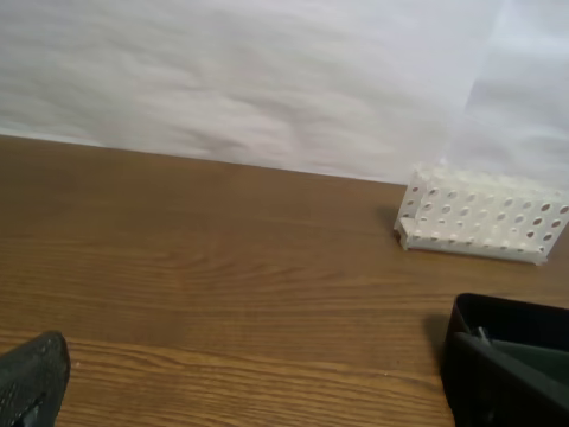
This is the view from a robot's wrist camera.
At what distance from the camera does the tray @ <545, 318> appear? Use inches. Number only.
14.4
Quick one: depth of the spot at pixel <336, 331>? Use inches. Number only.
13.7
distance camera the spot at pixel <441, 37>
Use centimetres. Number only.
55.3
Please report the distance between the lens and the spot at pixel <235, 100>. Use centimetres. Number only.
58.5
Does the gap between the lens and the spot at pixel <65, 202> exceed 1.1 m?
No
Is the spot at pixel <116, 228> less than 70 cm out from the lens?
Yes
